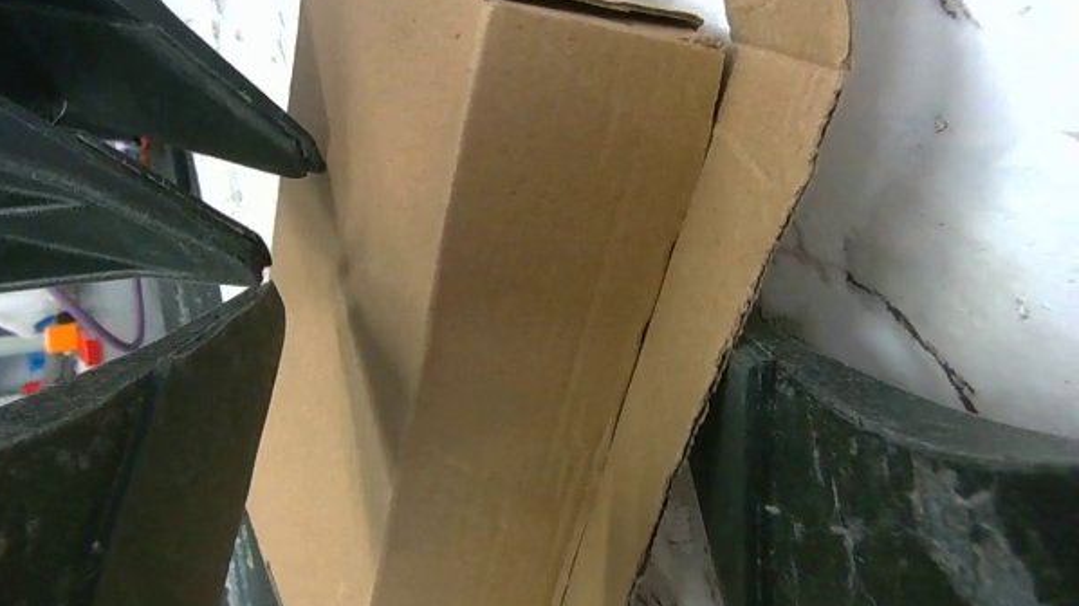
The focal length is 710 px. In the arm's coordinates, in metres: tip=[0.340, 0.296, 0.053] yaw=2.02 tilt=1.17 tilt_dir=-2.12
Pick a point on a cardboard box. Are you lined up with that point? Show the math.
Cardboard box: at (498, 365)
Spot straight below the gripper: (472, 297)
Offset right in the image ≈ 0.017 m
Offset up in the image ≈ -0.010 m
Image right, in the arm's axes = (cos(yaw), sin(yaw)) = (cos(2.02), sin(2.02)) = (-0.434, 0.901)
Image up, in the arm's axes = (-sin(yaw), cos(yaw)) = (-0.901, -0.434)
Move = offset right * image right + offset up * image up = 0.017 * (-0.434, 0.901) + (-0.010) * (-0.901, -0.434) = (0.002, 0.020) m
New position = tip + move = (0.340, 0.296) + (0.002, 0.020) = (0.342, 0.316) m
Distance to move = sqrt(0.002^2 + 0.020^2) = 0.02010 m
Lined up (within 0.02 m)? 0.02010 >= 0.02, so no
